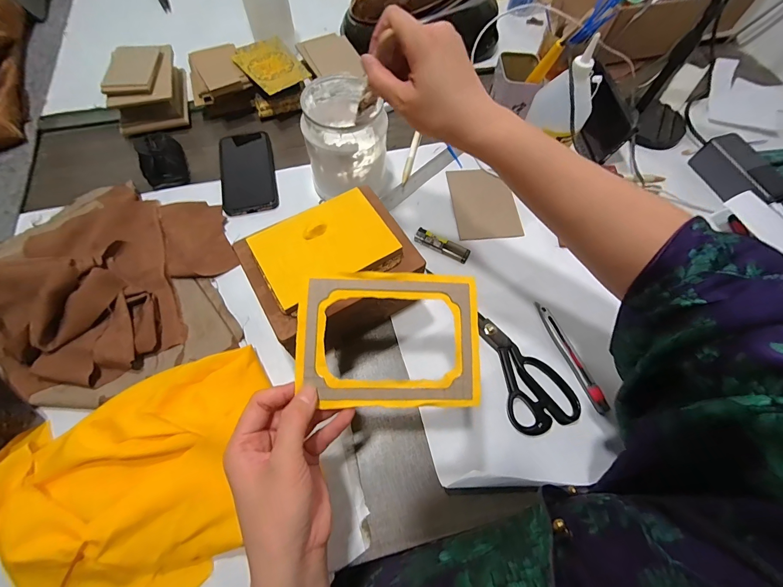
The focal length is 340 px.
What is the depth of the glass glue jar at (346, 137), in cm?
48.9
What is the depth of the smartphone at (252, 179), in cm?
54.6
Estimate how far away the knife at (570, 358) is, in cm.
42.9
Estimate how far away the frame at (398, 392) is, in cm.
28.8
